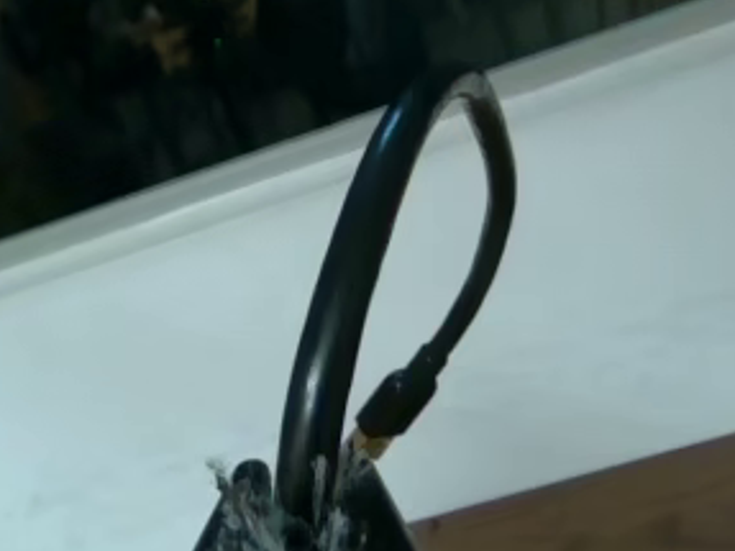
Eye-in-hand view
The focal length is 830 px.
Tell me which of the spot at [3, 121] and the spot at [177, 244] is more distant from the lens. Answer: spot at [3, 121]
How far are the spot at [638, 270] and the spot at [177, 244] from each other (millimeters)? Digits only. Answer: 373
In this image, is the spot at [252, 285] over 450 mm away from the camera? (Y/N) Answer: Y
